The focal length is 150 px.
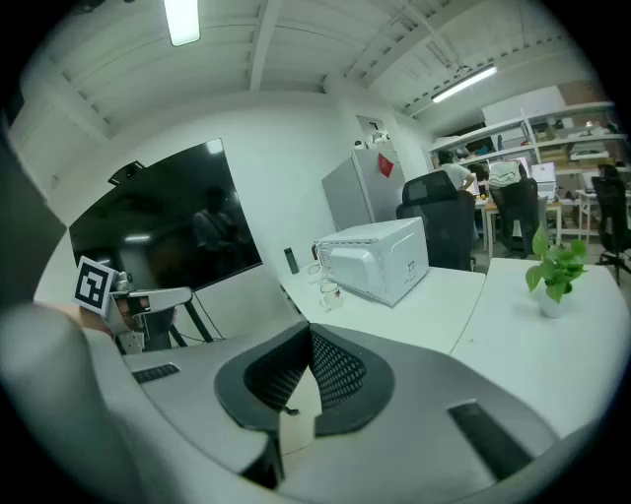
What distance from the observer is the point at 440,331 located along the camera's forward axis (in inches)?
11.57

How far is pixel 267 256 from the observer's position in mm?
1217

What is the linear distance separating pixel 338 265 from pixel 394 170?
0.963 metres

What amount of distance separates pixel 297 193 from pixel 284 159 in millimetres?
339

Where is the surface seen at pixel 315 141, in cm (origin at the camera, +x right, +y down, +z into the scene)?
(3.1, -112.1, 132.3)

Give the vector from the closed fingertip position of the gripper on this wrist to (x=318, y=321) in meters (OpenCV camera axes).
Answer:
(0.033, 0.219, 0.427)

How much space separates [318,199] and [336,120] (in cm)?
106.6

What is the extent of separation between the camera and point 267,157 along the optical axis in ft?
3.816

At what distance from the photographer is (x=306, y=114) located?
1269 millimetres

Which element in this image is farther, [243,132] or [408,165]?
[408,165]

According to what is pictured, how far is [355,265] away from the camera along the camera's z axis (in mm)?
516

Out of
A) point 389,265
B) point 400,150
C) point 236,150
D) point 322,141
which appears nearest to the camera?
point 389,265

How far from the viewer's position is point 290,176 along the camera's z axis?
125.6 cm

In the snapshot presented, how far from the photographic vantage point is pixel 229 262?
0.647 m

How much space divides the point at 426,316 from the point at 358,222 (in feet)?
2.866

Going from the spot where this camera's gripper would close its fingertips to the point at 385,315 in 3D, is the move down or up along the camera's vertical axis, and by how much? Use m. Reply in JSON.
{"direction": "down", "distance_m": 0.164}

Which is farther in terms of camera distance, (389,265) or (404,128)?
(404,128)

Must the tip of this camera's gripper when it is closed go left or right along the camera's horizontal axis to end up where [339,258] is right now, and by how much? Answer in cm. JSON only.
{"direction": "right", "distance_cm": 12.0}

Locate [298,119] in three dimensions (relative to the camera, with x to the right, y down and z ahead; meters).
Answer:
(-0.142, -1.359, 1.243)

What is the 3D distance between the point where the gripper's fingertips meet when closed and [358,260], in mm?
413

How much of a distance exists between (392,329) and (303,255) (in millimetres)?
1031

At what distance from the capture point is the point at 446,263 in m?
0.700

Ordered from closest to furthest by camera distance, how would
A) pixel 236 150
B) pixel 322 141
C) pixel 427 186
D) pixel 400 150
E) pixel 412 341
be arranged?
pixel 412 341
pixel 427 186
pixel 236 150
pixel 322 141
pixel 400 150

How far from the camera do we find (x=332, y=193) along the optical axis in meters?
1.285

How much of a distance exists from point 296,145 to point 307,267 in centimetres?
117.0

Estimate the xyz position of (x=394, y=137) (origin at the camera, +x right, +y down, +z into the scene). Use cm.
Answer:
(109.9, -150.3, 153.7)
